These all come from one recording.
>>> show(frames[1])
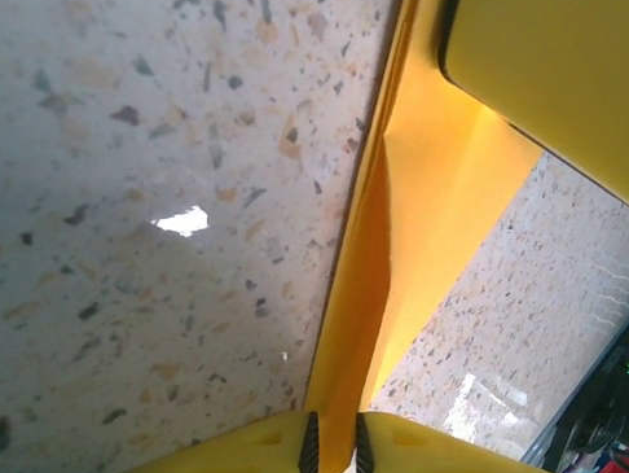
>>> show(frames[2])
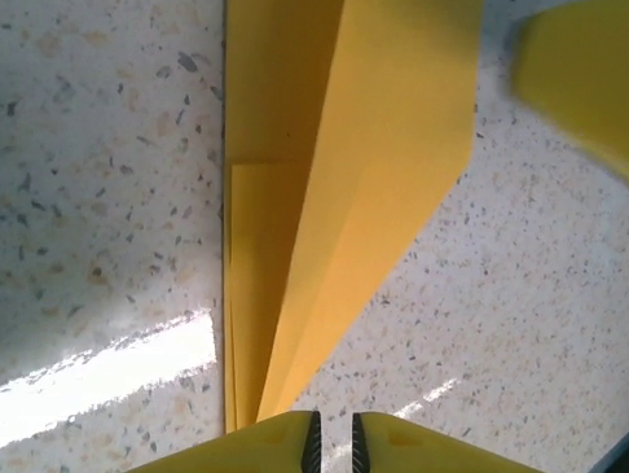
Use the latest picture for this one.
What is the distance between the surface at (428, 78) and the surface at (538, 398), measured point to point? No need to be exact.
177 mm.

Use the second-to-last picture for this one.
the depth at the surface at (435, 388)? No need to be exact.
141 mm.

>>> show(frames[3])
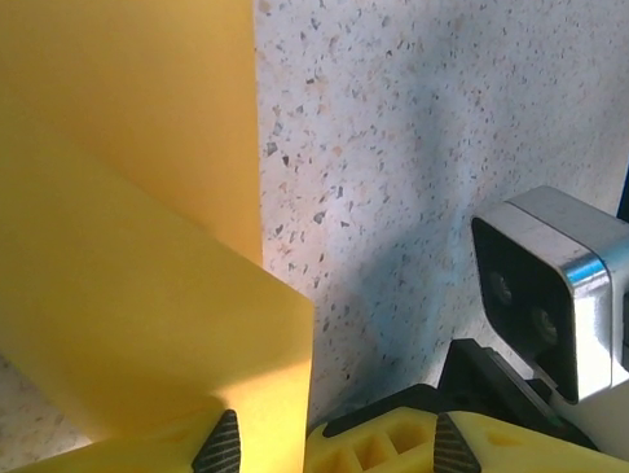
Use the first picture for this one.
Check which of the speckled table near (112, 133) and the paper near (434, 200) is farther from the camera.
The paper.

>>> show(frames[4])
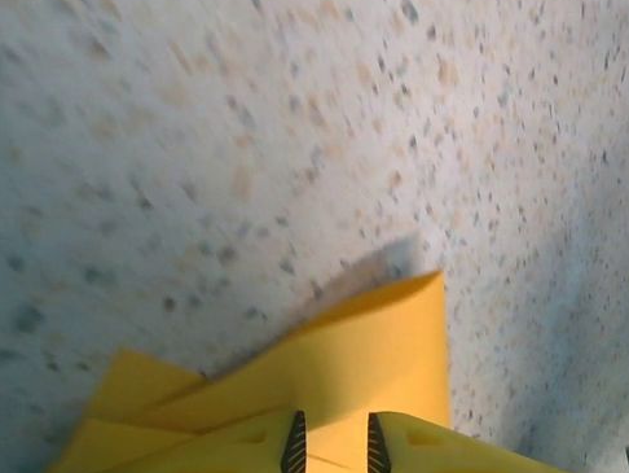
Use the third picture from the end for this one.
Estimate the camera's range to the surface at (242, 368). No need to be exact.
140 mm.

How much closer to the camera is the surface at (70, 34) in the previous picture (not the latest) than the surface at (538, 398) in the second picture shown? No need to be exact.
174 mm.

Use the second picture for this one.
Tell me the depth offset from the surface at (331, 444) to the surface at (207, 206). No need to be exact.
-42 mm.

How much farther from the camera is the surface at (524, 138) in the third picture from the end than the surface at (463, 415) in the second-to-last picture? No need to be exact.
113 mm.

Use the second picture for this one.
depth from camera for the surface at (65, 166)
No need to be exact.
105 mm.

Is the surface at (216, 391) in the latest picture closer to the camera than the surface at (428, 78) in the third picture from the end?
Yes.

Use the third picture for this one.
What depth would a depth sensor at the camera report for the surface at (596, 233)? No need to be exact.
110 mm.

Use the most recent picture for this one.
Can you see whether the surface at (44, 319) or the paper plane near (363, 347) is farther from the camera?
The paper plane near (363, 347).

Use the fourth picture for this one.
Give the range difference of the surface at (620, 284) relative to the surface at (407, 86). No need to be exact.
109 mm.

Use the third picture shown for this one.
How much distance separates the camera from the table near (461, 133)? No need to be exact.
186 mm.

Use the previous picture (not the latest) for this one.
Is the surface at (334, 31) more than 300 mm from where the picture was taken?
No.

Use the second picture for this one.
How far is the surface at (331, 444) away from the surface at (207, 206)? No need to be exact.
94 mm.

